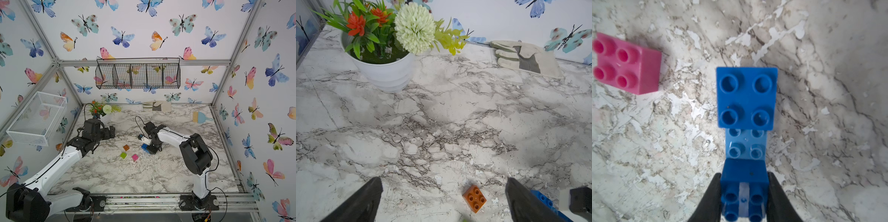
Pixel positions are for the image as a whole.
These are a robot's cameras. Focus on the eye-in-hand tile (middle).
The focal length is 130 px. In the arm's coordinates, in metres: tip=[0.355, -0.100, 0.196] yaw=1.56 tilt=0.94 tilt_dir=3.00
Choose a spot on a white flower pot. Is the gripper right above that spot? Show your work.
White flower pot: at (383, 75)
Where the gripper would land: (425, 180)
Offset right in the image ≈ -0.091 m
Offset up in the image ≈ 0.160 m
Image right, in the arm's axes = (cos(yaw), sin(yaw)) = (cos(1.56), sin(1.56)) = (0.011, 1.000)
Image up, in the arm's axes = (-sin(yaw), cos(yaw)) = (-1.000, 0.011)
Move = offset right × image right + offset up × image up = -0.091 × (0.011, 1.000) + 0.160 × (-1.000, 0.011) = (-0.161, -0.089) m
New position = tip + move = (0.355, -0.100) + (-0.161, -0.089) = (0.194, -0.189) m
Length of the move = √((-0.161)² + (-0.089)²) = 0.184 m
Lined up (within 0.02 m)? 0.184 ≥ 0.02, so no
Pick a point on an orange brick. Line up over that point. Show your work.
Orange brick: at (475, 198)
Where the gripper would land: (425, 180)
Offset right in the image ≈ 0.092 m
Offset up in the image ≈ -0.030 m
Image right, in the arm's axes = (cos(yaw), sin(yaw)) = (cos(1.56), sin(1.56)) = (0.011, 1.000)
Image up, in the arm's axes = (-sin(yaw), cos(yaw)) = (-1.000, 0.011)
Move = offset right × image right + offset up × image up = 0.092 × (0.011, 1.000) + (-0.030) × (-1.000, 0.011) = (0.031, 0.092) m
New position = tip + move = (0.355, -0.100) + (0.031, 0.092) = (0.386, -0.008) m
Length of the move = √(0.031² + 0.092²) = 0.097 m
Lined up already (within 0.02 m)? 0.097 ≥ 0.02, so no
